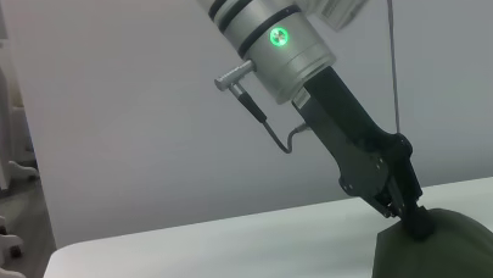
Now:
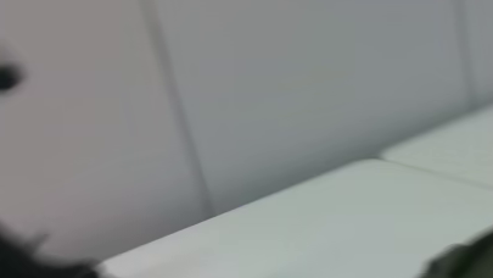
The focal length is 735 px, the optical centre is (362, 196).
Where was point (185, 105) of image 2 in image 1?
[414, 72]
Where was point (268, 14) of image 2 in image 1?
out of view
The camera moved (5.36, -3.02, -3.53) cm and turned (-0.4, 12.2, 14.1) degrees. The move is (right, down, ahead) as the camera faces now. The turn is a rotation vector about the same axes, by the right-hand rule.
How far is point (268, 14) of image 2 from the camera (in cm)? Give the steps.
Match in image 1: out of view, so can't triangulate
Estimated depth ≈ 90.8 cm
